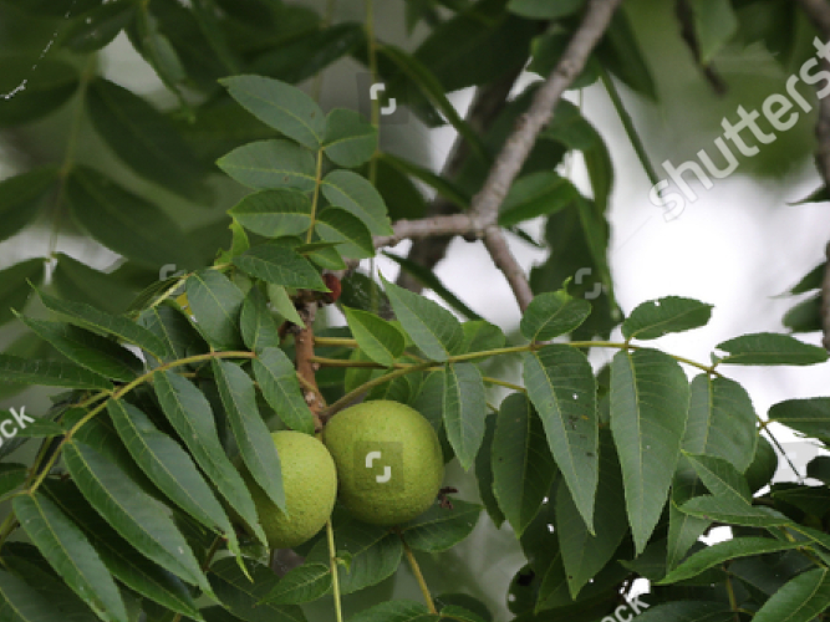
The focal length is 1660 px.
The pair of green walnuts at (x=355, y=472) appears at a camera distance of 686 mm.
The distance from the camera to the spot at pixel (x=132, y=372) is 665 mm.
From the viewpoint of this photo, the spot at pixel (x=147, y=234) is 1015 mm away.
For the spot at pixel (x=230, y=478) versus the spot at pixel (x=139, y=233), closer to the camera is the spot at pixel (x=230, y=478).
